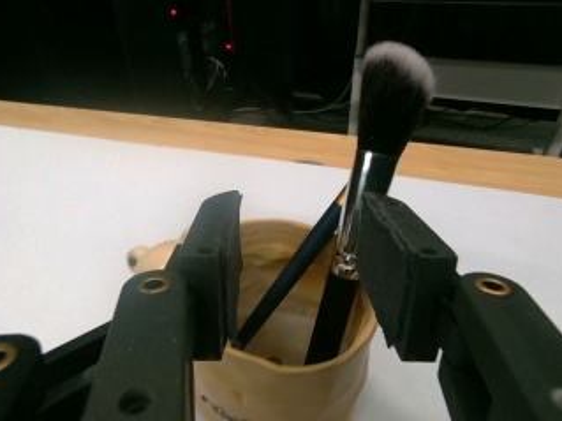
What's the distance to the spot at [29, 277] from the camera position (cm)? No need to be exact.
I'd say 26 cm.
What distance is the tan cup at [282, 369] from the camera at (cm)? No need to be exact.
12 cm or so.
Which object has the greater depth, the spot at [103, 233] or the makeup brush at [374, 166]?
The spot at [103, 233] is farther.
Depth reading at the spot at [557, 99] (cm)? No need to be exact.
Its depth is about 137 cm.
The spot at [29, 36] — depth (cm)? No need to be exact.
Depth: 126 cm.
